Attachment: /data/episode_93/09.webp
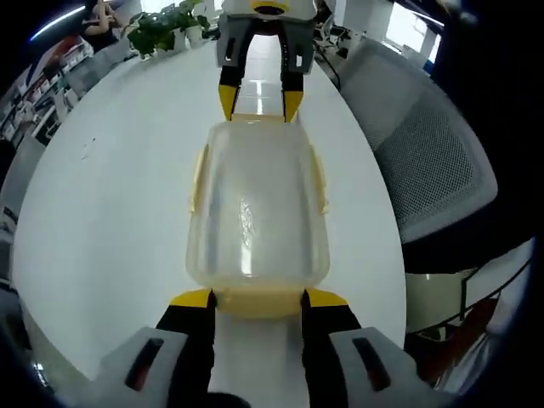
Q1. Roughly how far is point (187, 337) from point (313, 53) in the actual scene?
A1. 0.238 meters

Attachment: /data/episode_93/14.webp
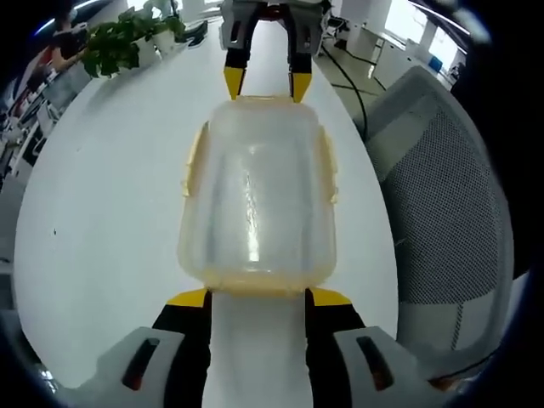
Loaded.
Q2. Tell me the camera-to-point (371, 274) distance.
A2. 0.175 meters

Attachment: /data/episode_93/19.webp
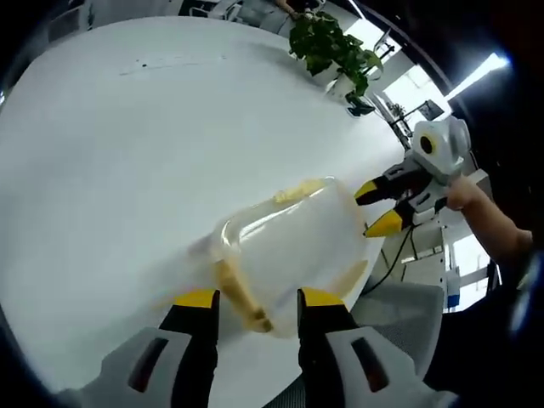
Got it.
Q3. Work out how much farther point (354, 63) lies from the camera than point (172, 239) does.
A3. 0.260 meters

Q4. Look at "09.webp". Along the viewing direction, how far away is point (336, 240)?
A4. 0.192 meters

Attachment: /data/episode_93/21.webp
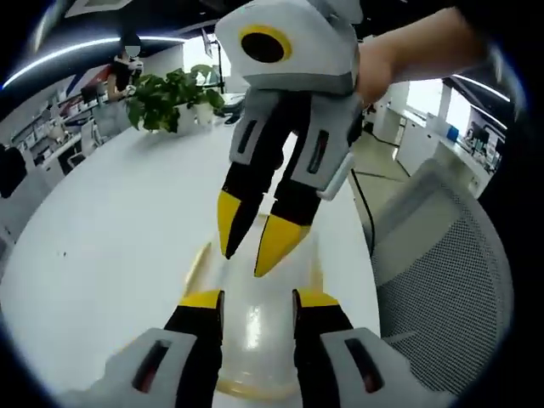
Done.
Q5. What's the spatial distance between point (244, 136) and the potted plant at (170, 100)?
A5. 0.536 meters

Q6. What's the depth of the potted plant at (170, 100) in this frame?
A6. 0.459 meters

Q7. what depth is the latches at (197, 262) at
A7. 0.232 meters

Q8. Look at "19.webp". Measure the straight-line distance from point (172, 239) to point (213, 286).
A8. 0.063 meters

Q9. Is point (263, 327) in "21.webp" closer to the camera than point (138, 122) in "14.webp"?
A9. Yes

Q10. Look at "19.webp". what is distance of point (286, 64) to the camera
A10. 0.511 meters

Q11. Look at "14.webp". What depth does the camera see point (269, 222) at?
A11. 0.180 meters

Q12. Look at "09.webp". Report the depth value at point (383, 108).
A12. 0.269 meters

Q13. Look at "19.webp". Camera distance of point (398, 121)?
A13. 1.989 meters

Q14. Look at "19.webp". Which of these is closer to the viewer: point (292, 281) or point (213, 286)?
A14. Point (213, 286)

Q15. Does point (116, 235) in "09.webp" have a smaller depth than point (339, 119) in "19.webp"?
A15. Yes

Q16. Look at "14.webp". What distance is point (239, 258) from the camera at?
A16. 0.163 meters

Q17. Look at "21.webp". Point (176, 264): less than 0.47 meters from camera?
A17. Yes

